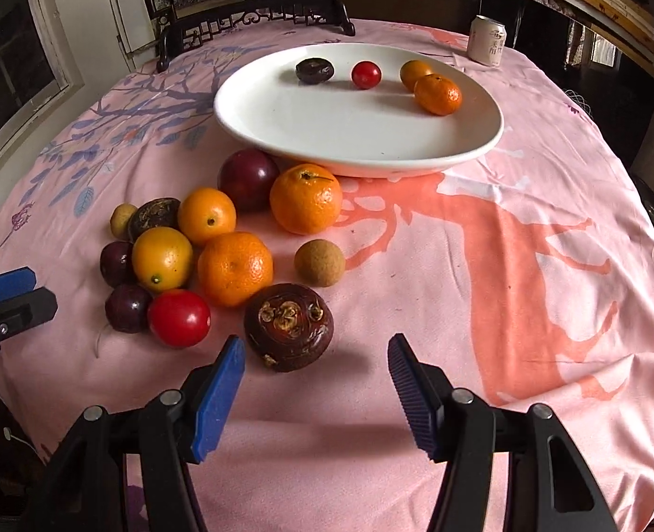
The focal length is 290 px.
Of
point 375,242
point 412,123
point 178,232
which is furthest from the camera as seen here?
point 412,123

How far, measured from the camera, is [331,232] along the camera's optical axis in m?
0.169

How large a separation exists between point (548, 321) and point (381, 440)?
116 mm

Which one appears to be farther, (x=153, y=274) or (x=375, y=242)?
(x=375, y=242)

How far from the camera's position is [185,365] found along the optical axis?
0.126 metres

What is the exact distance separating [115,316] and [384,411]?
0.138 metres

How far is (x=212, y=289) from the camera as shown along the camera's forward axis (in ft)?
0.419

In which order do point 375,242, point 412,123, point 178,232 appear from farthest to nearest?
point 412,123 → point 375,242 → point 178,232

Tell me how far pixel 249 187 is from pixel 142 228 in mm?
71

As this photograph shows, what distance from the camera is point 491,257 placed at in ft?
0.508

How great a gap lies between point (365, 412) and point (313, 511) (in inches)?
1.99

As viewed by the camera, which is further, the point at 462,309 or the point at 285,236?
the point at 285,236

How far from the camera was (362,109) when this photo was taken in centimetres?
23.4

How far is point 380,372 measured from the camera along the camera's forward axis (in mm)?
126

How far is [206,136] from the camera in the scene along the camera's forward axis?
0.754ft

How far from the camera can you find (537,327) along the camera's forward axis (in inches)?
5.10

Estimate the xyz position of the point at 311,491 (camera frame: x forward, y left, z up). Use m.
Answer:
(0.090, 0.006, -0.090)

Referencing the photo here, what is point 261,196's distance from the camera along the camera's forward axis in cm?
16.4

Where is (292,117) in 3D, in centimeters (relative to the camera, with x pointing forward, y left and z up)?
(22.9, 3.0, 12.9)

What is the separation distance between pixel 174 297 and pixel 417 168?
144 mm

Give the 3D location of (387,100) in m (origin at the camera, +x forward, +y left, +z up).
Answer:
(0.242, -0.059, 0.158)

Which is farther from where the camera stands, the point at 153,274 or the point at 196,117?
the point at 196,117

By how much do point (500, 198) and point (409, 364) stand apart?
155 millimetres
